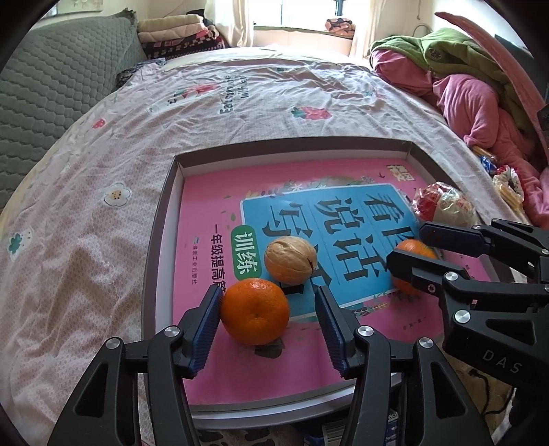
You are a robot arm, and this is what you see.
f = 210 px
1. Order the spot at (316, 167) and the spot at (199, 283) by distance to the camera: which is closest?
the spot at (199, 283)
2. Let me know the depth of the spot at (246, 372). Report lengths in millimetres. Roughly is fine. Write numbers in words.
one hundred seven millimetres
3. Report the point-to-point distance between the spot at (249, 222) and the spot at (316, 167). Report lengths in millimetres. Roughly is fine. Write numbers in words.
one hundred two millimetres
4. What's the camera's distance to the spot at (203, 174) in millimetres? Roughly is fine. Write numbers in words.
two hundred twelve millimetres
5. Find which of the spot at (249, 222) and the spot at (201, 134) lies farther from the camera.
the spot at (201, 134)
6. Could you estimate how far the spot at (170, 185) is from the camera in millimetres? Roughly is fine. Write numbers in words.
one hundred seventy-five millimetres
